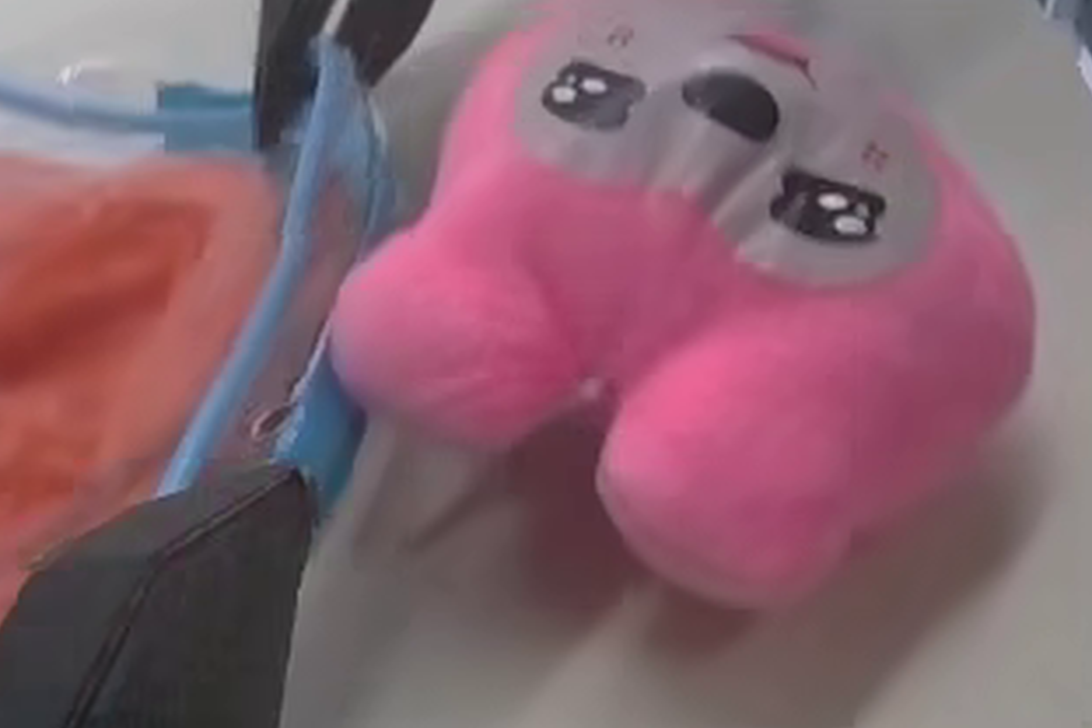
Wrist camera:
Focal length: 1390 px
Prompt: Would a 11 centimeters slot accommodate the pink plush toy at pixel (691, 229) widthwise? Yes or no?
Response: yes

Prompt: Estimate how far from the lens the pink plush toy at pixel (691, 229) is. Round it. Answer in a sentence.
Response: The pink plush toy at pixel (691, 229) appears at a camera distance of 18 centimeters.

